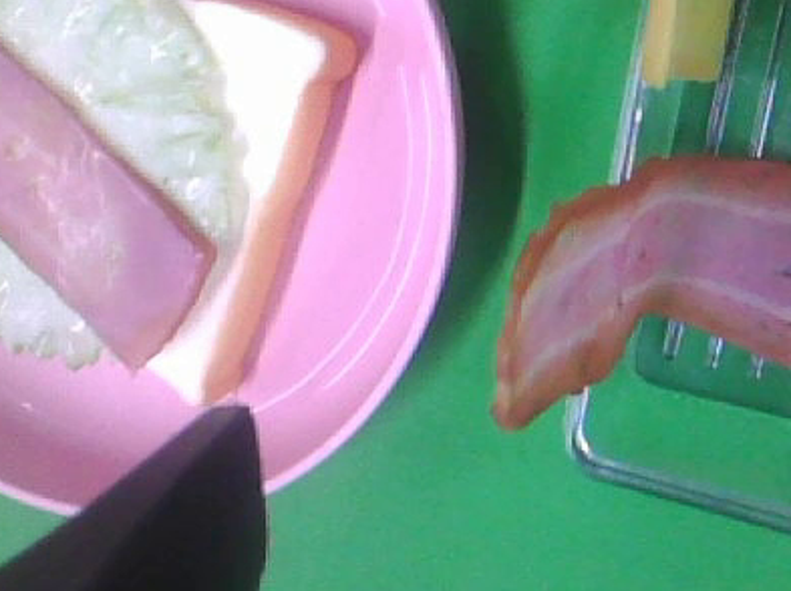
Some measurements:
Q: Would moving the gripper 30 centimetres in its pointing direction leave it still before the bacon strip at (17,155)?
A: No.
Q: how far in front of the tool tip is the green cloth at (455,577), along the approach
(Unit: centimeters) Round it. Don't use digits.
A: Thirteen centimetres.
Q: To get my fingers lined up with the bacon strip at (17,155), which way and how far do I move sideways? (Unit: centimeters) Round it. Don't use digits.
A: Thirteen centimetres to the left.
Q: Tell me the horizontal and vertical moves to align the end effector with the green cloth. (Unit: centimeters) Round it. Don't use digits.
A: Two centimetres to the left / thirteen centimetres down.
